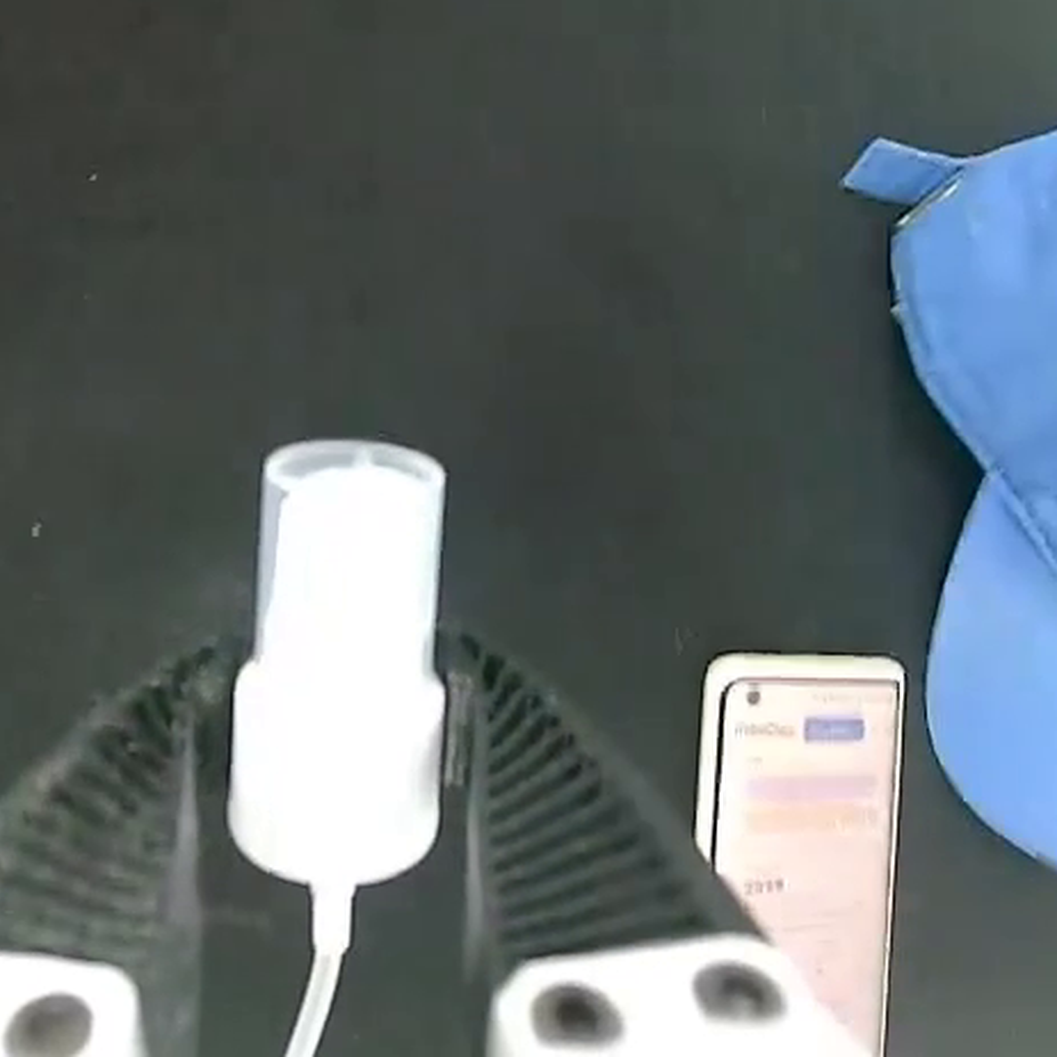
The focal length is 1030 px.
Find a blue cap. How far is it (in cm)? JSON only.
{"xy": [1035, 466], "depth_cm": 33.5}
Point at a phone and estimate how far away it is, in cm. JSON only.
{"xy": [802, 832], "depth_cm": 32.7}
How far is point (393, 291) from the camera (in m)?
0.274
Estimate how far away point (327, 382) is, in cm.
26.7
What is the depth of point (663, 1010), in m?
0.076
